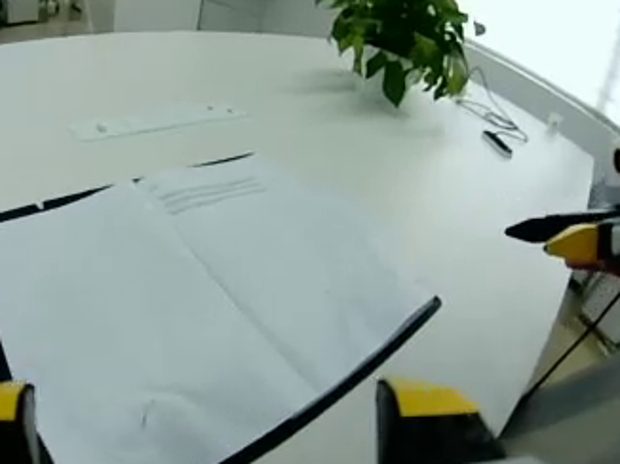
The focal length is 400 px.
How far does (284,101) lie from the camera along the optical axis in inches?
30.06

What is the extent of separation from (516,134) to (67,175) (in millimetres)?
1320

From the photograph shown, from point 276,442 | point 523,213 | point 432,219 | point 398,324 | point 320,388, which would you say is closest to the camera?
point 276,442

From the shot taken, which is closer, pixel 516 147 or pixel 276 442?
pixel 276 442

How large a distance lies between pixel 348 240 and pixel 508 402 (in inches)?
9.78

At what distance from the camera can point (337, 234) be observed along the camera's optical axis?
0.444m

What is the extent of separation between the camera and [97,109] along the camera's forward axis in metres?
0.539

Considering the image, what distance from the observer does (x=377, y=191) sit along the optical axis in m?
0.575

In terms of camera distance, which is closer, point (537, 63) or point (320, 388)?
point (320, 388)

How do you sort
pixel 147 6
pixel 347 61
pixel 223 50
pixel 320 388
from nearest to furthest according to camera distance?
pixel 320 388, pixel 223 50, pixel 347 61, pixel 147 6

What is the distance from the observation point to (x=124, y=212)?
1.210 ft

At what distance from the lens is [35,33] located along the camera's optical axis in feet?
10.137

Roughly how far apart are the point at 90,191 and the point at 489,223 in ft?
1.900

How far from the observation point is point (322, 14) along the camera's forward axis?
270.3 centimetres

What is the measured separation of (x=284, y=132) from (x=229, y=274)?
0.358 m

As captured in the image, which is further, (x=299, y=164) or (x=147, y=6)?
(x=147, y=6)

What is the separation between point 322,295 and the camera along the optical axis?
36.2 cm

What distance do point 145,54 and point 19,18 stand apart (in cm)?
434.3

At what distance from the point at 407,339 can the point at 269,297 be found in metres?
0.141

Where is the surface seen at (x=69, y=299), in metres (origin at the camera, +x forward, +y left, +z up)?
(0.274, 0.188, -0.058)

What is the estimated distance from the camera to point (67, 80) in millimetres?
600

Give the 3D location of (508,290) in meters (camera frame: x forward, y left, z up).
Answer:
(0.482, -0.268, -0.078)

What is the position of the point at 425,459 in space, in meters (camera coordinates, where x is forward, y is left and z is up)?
(0.073, -0.027, -0.047)
